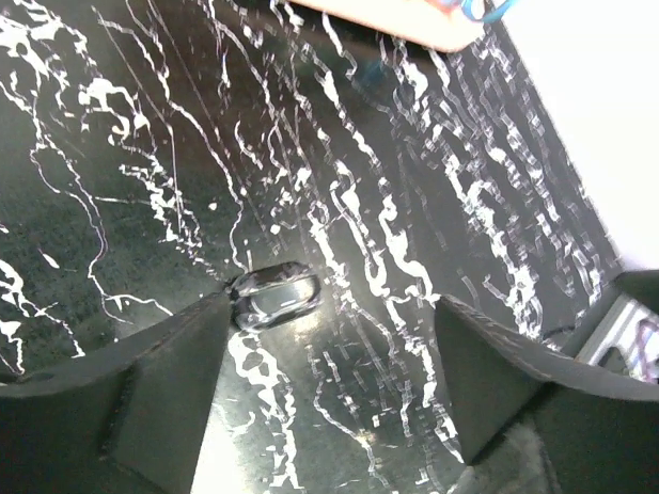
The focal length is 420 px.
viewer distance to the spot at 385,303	35 centimeters
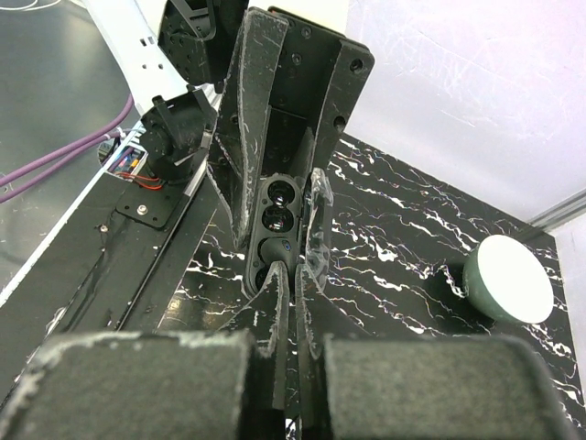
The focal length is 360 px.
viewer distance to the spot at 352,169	69 centimeters
